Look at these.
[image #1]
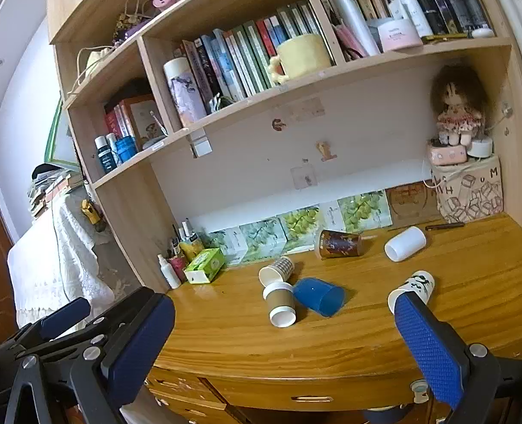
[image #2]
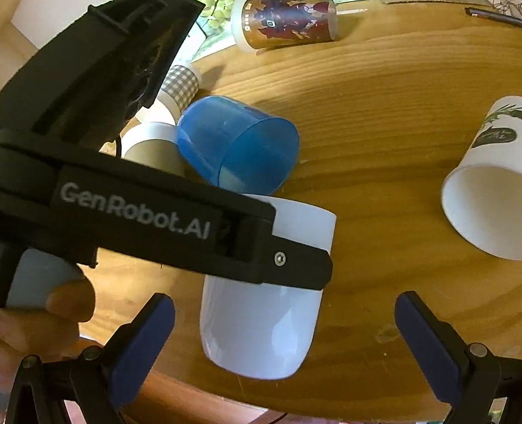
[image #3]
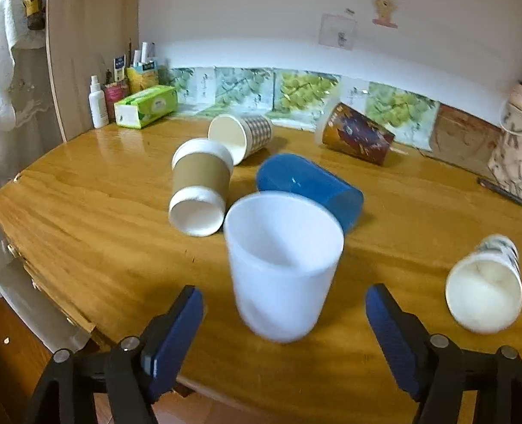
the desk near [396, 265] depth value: 9.0 inches
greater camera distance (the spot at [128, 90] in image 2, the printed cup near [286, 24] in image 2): the printed cup near [286, 24] in image 2
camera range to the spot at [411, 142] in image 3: 19.1 inches
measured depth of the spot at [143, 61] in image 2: 3.3 inches
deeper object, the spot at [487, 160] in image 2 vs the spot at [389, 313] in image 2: the spot at [389, 313] in image 2
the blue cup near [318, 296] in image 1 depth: 19.9 inches
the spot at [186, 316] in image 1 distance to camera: 28.2 inches
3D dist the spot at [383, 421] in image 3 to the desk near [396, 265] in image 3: 5.9 inches
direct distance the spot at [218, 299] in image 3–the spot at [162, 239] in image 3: 3.7 inches
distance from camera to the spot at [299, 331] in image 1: 20.0 inches
